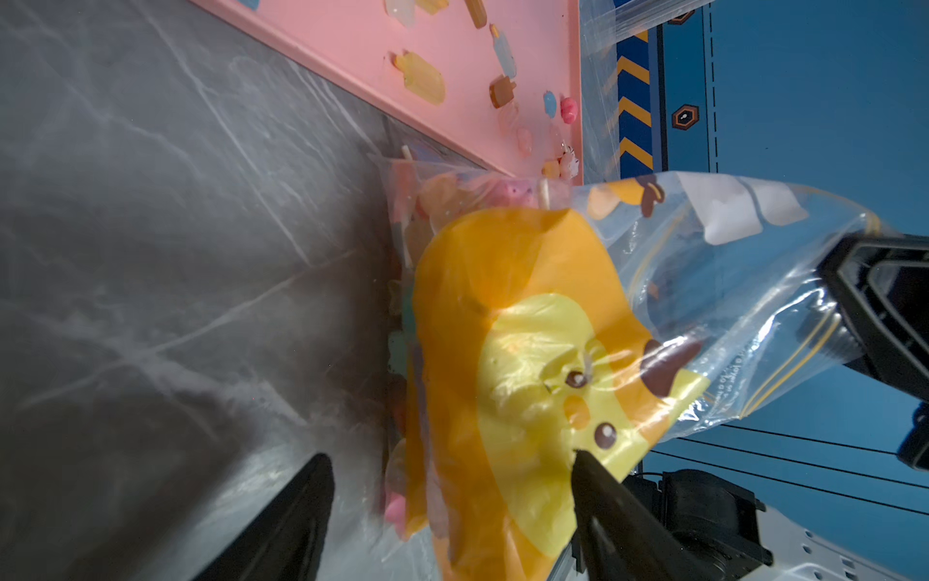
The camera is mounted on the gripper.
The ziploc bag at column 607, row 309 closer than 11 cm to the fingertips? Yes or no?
yes
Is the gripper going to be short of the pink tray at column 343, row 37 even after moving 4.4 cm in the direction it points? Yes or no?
yes
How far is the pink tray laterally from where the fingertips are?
For the pink tray: 4.4 cm to the left.
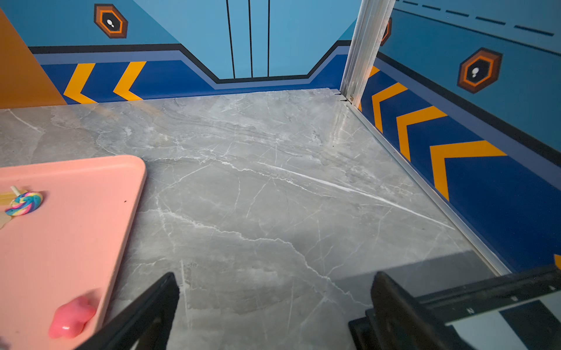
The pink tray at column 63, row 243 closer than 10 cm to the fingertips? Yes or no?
no
